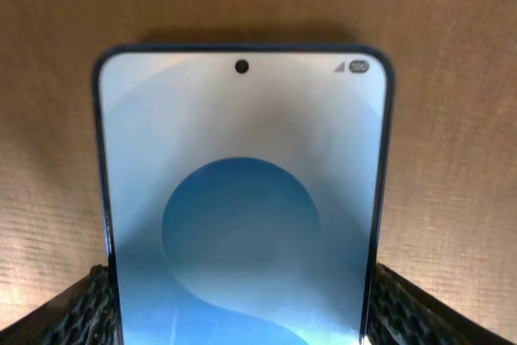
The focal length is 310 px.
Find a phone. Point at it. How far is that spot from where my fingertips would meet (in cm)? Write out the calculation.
Where the fingertips would meet: at (240, 283), depth: about 9.5 cm
Phone: at (244, 127), depth: about 7.1 cm
Forward = object depth - fingertip depth = 7.1 - 9.5 = -2.4 cm
Right of the fingertips: about 0.1 cm
Down from the fingertips: about -4.4 cm
Distance = sqrt(forward^2 + right^2 + down^2) = sqrt((-2.4)^2 + 0.1^2 + (-4.4)^2) = 5.0 cm
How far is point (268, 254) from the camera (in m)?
0.080
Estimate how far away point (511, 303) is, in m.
0.101
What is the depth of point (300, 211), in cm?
7.7
